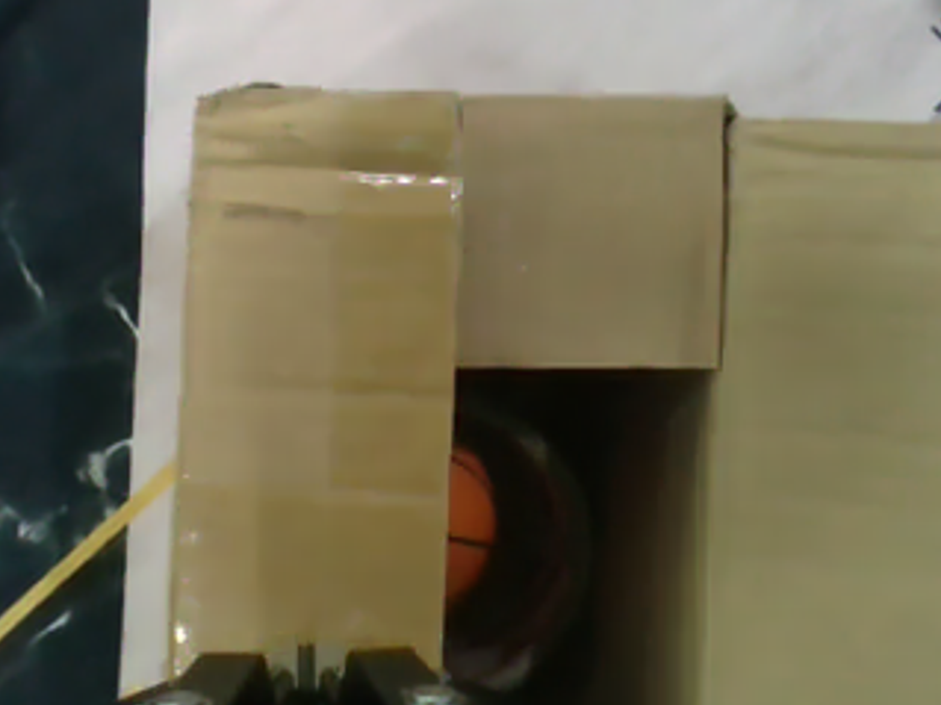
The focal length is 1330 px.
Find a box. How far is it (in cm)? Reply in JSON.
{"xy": [738, 302], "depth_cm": 27.5}
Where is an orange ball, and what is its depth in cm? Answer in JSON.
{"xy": [470, 491], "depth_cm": 36.2}
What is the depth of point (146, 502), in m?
0.409
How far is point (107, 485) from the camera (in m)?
0.407
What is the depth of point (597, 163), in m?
0.279
